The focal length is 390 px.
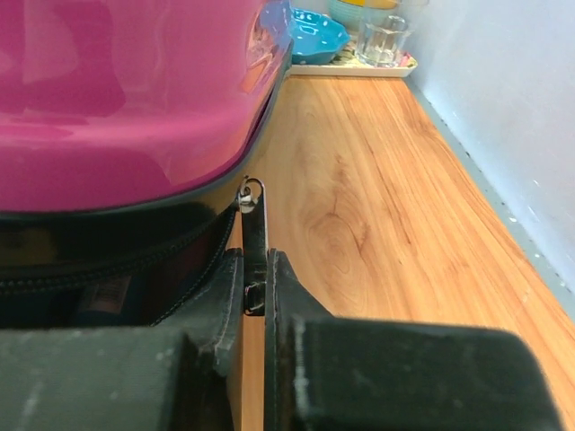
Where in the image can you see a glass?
(384, 40)

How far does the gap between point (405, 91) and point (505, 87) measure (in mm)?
138

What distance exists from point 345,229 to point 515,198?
0.184m

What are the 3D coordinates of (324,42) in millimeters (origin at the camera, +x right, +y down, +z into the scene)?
(52, -249, 558)

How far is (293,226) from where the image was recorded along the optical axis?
0.316 metres

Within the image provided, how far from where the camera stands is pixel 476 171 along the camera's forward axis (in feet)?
1.423

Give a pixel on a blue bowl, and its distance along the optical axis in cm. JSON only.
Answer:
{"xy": [316, 31], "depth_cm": 57.8}

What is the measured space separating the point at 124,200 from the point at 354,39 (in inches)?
22.59

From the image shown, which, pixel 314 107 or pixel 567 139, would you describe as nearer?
pixel 567 139

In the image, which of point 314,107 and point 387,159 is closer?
point 387,159

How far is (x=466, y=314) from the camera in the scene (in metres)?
0.279

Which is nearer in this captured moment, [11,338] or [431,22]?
[11,338]

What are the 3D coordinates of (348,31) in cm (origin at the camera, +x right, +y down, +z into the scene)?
(9.2, -28.2, 59.8)

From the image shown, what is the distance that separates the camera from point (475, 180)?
1.379 feet

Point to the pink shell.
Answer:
(56,99)

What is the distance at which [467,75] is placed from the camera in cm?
46.9

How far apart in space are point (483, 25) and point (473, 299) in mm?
324

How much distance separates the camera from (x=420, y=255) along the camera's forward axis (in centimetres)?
31.3

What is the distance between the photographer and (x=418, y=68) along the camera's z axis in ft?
1.887

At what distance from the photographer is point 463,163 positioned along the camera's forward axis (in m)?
0.439
